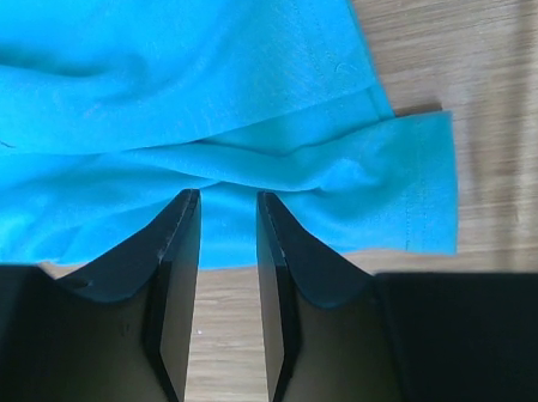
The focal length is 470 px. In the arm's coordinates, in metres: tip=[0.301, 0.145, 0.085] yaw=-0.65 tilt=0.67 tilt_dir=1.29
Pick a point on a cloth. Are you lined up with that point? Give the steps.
Cloth: at (149, 40)
Spot straight below the gripper: (266, 154)
Error right in the picture ≈ -0.056 m
Error up in the picture ≈ 0.048 m
Picture right, in the arm's axes = (cos(yaw), sin(yaw)) = (cos(-0.65), sin(-0.65)) = (0.796, -0.605)
Picture up, in the arm's axes = (-sin(yaw), cos(yaw)) = (0.605, 0.796)
Move = error right × picture right + error up × picture up = -0.056 × (0.796, -0.605) + 0.048 × (0.605, 0.796) = (-0.016, 0.072) m
New position = tip + move = (0.301, 0.145) + (-0.016, 0.072) = (0.285, 0.217) m
Length of the move = √((-0.016)² + 0.072²) = 0.074 m
Lined up (within 0.02 m)? 0.074 ≥ 0.02, so no
